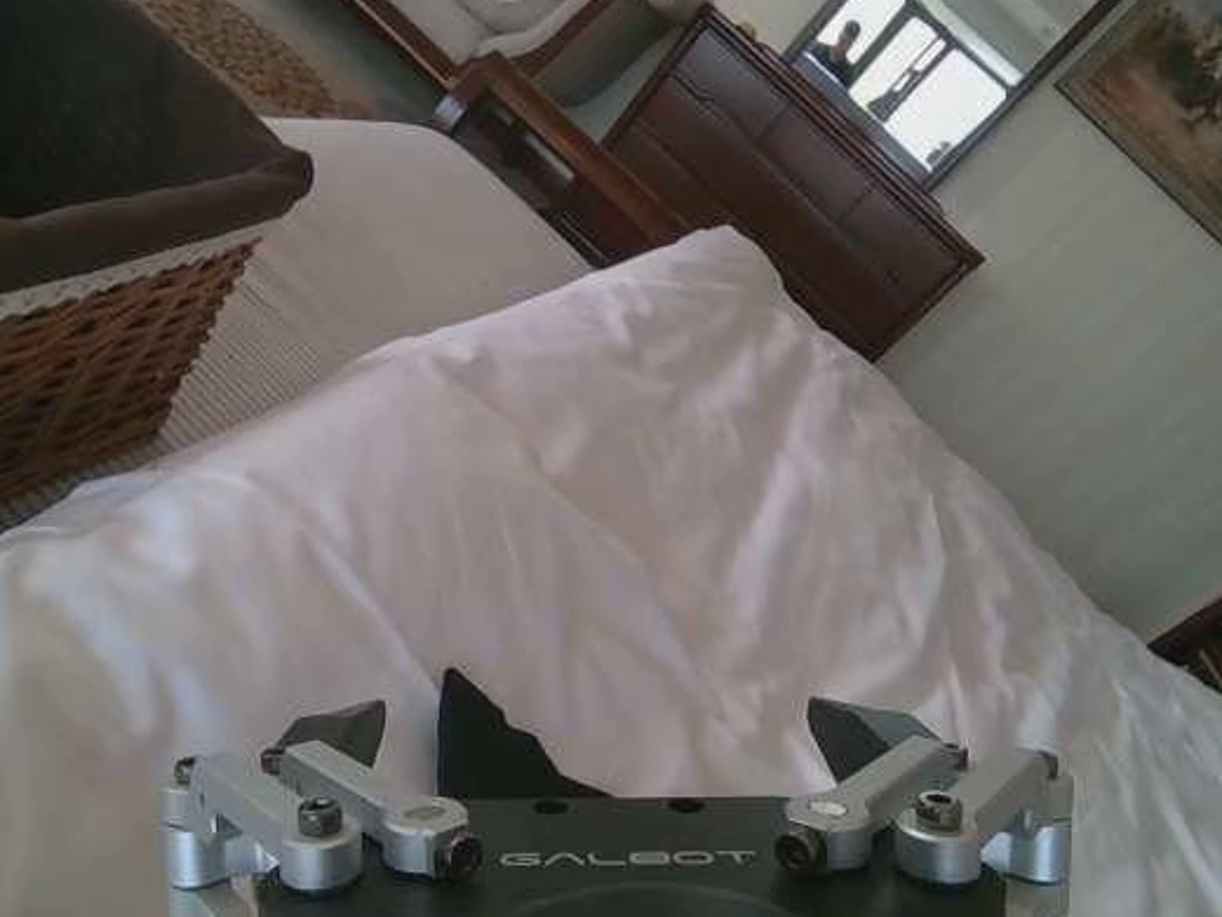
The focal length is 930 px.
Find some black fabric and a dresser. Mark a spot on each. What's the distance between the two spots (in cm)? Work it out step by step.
Black fabric: at (489, 758), depth ~ 35.3 cm
Dresser: at (724, 135), depth ~ 289.6 cm
Difference in the image plane ~ 138.4 cm
Depth difference = 289.6 - 35.3 = 254.3 cm
Total distance = sqrt(difference in the image plane**2 + depth difference**2) = sqrt(138.4**2 + 254.3**2) = 289.5 cm
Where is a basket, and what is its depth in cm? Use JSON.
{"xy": [15, 269], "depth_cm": 34.0}
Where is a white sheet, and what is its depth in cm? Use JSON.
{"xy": [626, 494], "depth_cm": 59.9}
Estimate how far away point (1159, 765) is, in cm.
108.2
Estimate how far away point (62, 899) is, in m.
0.208
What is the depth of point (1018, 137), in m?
3.064
